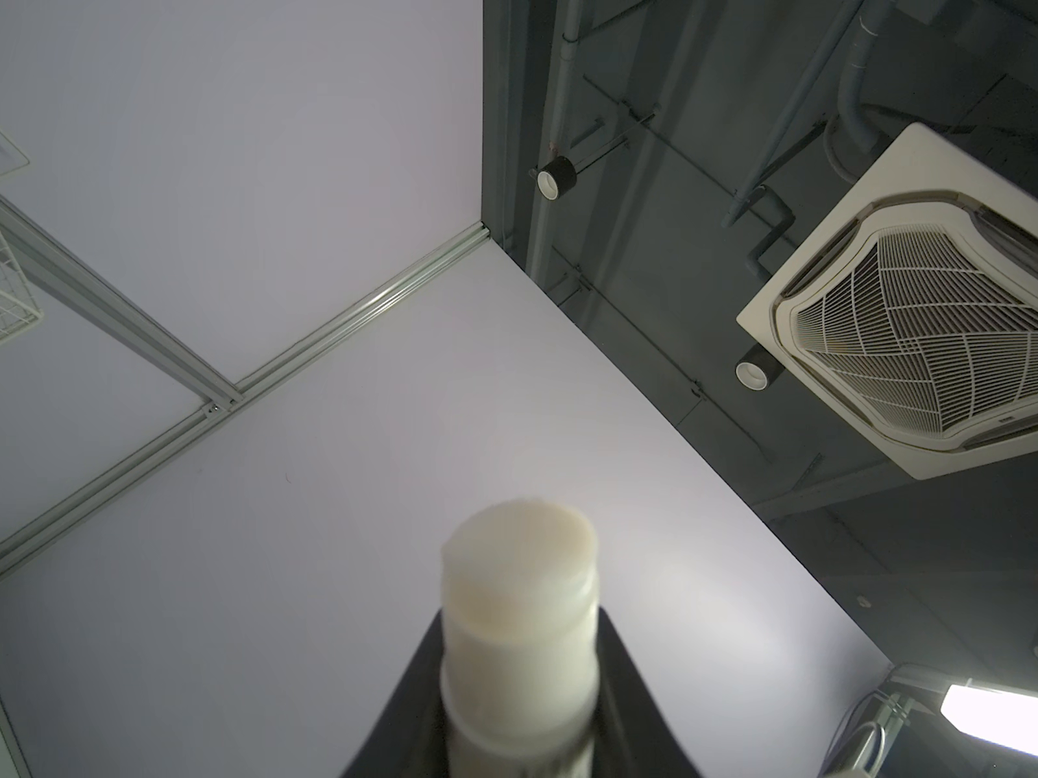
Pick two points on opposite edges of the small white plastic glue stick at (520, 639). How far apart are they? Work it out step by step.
Actual span ≈ 2.3 cm
Edges: (444, 639), (595, 639)
Span in pixels = 595 - 444 = 151 px
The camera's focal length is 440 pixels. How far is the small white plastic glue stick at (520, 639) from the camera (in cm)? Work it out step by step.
Depth = focal length × actual span / span in pixels = 440 × 2.3 / 151 = 6.7 cm
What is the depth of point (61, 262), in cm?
43.1
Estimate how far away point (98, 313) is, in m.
0.49
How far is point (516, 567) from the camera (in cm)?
6.5
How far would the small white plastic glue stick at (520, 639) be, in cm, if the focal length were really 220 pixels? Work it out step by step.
Depth = focal length × actual span / span in pixels = 220 × 2.3 / 151 = 3.4 cm
